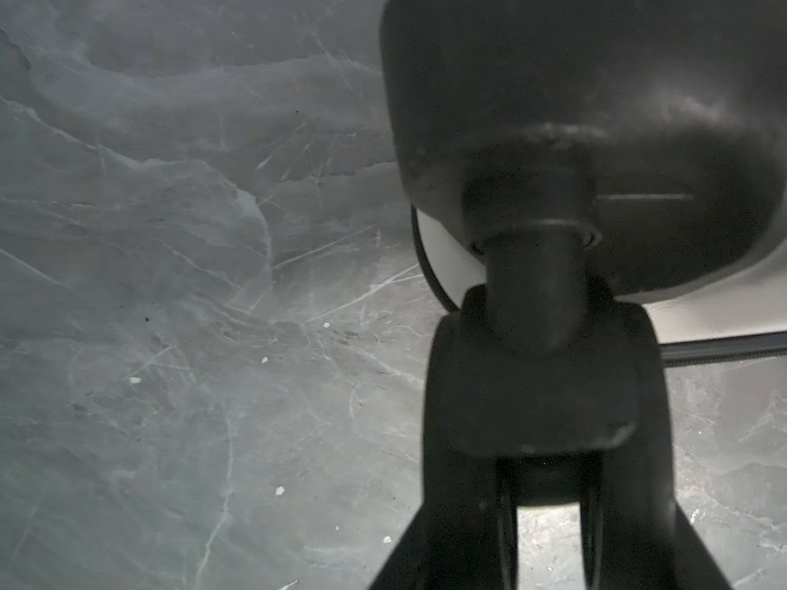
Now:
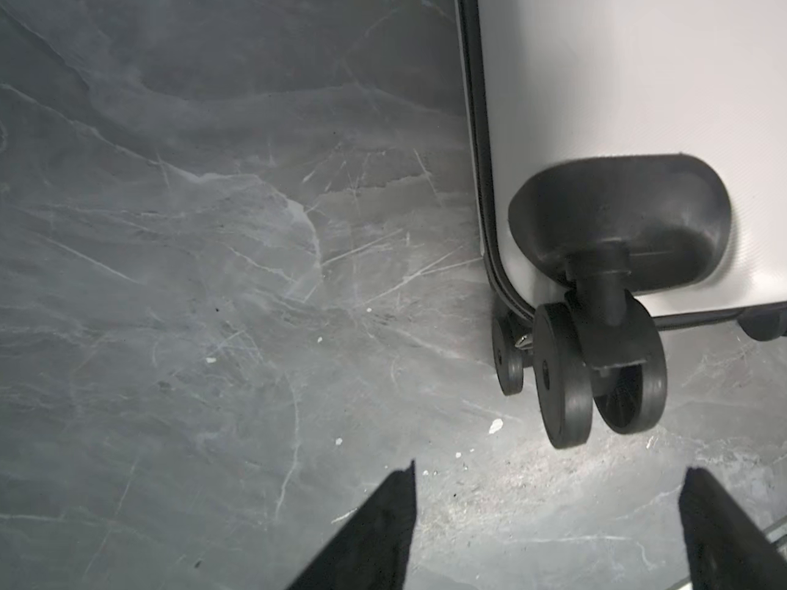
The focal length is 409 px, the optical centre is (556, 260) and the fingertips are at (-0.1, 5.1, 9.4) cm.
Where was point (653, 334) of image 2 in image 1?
[649, 373]
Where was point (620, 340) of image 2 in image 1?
[548, 388]
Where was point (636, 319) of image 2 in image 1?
[598, 339]
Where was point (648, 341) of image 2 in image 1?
[628, 390]
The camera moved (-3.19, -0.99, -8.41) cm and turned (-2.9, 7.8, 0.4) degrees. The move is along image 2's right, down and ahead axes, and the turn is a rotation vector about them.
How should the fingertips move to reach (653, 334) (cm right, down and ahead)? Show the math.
In image 1: (649, 373)
Lens distortion: small
With the camera's turn undone = (649, 373) rotated by (2.9, -7.8, -0.4) degrees = (592, 348)
Disparity in x = 592 - 653 = -61 px
Pixels from centre = 592 - 556 = 36 px
Depth = (focal length * move right - pixels from centre * move ahead) / disparity = (409 * (-3.19) - 36 * (-8.41)) / (-61) = (-1304.71 - (-302.76)) / (-61) = -1001.95 / (-61) = 16.4 cm
Right of the camera: about 3.9 cm
Down from the camera: about 2.8 cm
Offset = (right, down, depth) - fingertips = (3.9, 2.8, 16.4) - (-0.1, 5.1, 9.4) = (4.0, -2.3, 7.0) cm
Would closing now pinch that exact spot? no
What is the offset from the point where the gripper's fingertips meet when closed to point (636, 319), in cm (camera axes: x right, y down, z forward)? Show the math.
In image 1: (598, 339)
Lens distortion: small
With the camera's turn undone = (598, 339) rotated by (2.9, -7.8, -0.4) degrees = (543, 317)
Disparity in x = 543 - 636 = -93 px
Pixels from centre = 543 - 556 = -13 px
Depth = (focal length * move right - pixels from centre * move ahead) / disparity = (409 * (-3.19) - (-13) * (-8.41)) / (-93) = (-1304.71 - 109.33) / (-93) = -1414.04 / (-93) = 15.2 cm
Right of the camera = (x - centre x) * depth / focal length = (636 - 556) * 15.2 / 409 = 3.0 cm
Down from the camera = (y - centre y) * depth / focal length = (319 - 260) * 15.2 / 409 = 2.2 cm
Offset = (right, down, depth) - fingertips = (3.0, 2.2, 15.2) - (-0.1, 5.1, 9.4) = (3.1, -2.9, 5.8) cm
Would closing now pinch that exact spot? no
